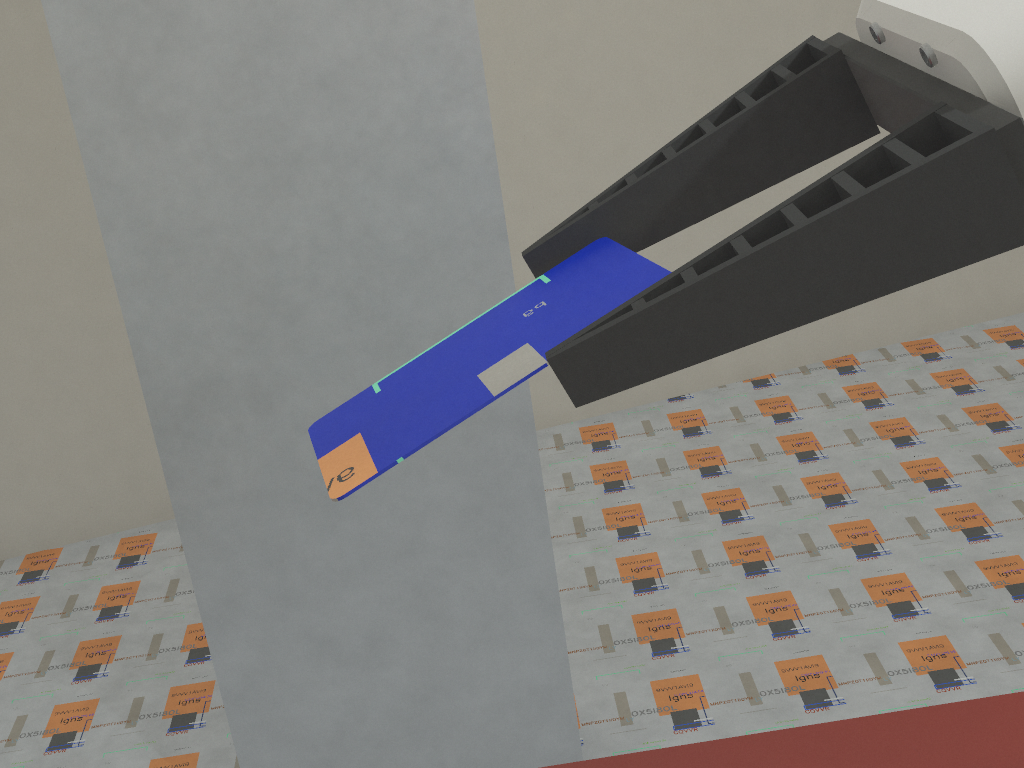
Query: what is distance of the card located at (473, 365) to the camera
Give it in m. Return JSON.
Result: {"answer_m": 0.31}
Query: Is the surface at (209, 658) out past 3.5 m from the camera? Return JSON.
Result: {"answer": false}
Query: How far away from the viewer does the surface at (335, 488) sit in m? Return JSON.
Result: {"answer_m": 0.29}
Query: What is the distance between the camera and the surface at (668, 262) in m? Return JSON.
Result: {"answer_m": 2.95}
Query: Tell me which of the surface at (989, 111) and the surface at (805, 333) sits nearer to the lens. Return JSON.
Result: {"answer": "surface at (989, 111)"}
